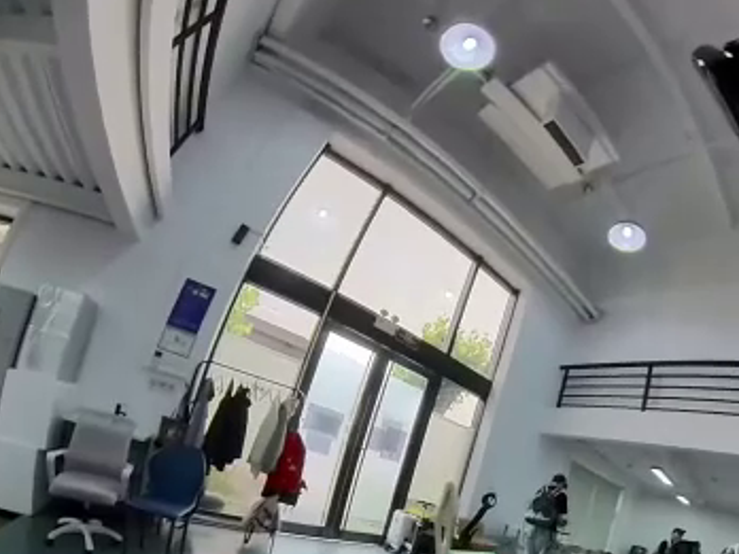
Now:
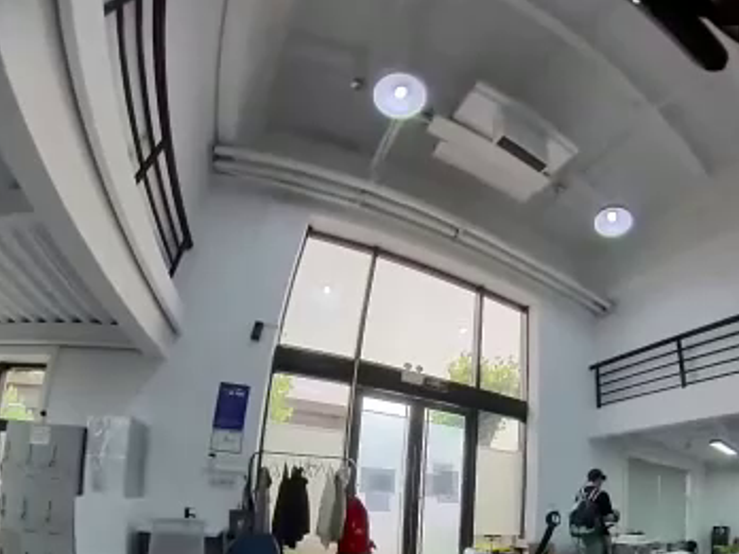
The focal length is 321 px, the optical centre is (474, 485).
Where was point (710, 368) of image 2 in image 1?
[672, 400]
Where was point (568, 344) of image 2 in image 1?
[546, 339]
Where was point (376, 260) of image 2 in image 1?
[384, 198]
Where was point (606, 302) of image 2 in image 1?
[595, 310]
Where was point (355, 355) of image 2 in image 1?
[334, 287]
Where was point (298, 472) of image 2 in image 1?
[243, 392]
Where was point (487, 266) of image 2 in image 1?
[492, 239]
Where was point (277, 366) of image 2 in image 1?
[250, 276]
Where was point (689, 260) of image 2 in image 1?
[685, 296]
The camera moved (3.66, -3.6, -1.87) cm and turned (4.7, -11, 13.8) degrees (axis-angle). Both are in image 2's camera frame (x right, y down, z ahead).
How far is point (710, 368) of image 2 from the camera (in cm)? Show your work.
Same point in image 1: (672, 400)
Lens distortion: too large to triangulate
Estimated depth: about 381.9 cm
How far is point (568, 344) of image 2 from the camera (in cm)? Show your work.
Same point in image 1: (546, 339)
Lens distortion: too large to triangulate
Estimated depth: about 527.7 cm
